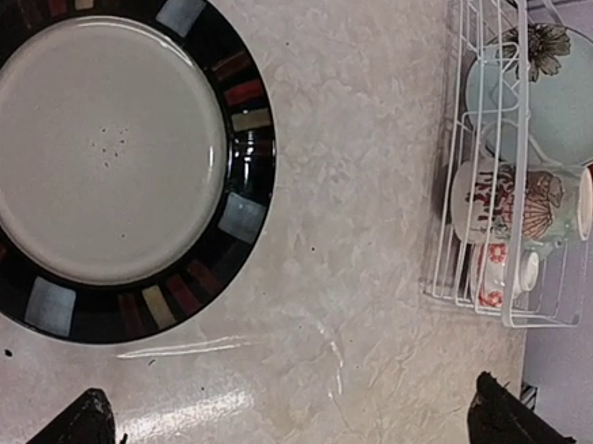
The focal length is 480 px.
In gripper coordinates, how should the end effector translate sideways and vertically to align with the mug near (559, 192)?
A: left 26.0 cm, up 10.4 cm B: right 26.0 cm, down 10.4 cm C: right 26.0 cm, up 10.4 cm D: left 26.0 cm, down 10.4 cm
B
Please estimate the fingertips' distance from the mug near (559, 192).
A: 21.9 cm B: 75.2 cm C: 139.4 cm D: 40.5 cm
D
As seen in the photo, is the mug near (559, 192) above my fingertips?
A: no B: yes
B
